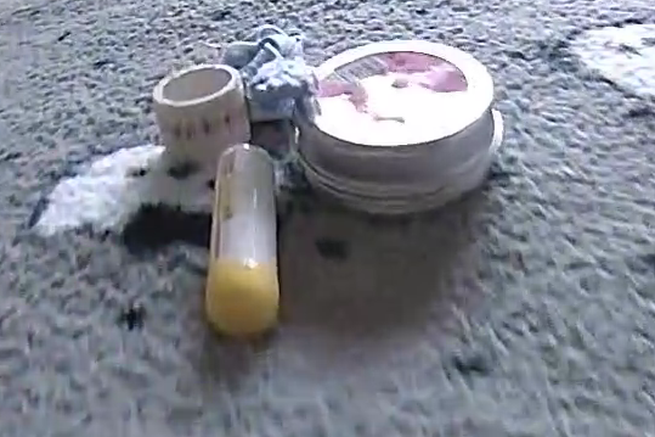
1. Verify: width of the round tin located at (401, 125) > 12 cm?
No
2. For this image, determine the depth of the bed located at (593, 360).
18.4 cm
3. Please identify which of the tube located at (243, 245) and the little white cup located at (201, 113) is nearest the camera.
The tube
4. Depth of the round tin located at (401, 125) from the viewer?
22.4 cm
